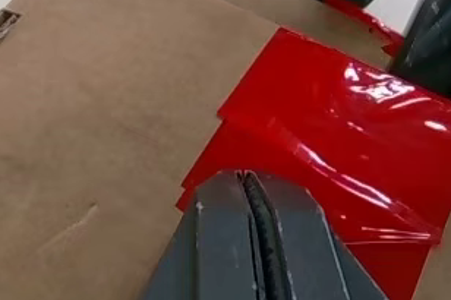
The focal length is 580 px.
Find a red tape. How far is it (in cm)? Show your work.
Location: (352, 152)
Endpoints: (218, 109), (448, 216)
Size in the image = √((448 − 218)² + (216 − 109)²) = 254 px
Physical size ≈ 4.6 cm
Depth = focal length × physical size ÷ size in the image = 580 × 4.6 ÷ 254 = 10.5 cm
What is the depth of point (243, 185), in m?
0.09
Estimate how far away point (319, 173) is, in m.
0.11
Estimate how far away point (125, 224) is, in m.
0.10
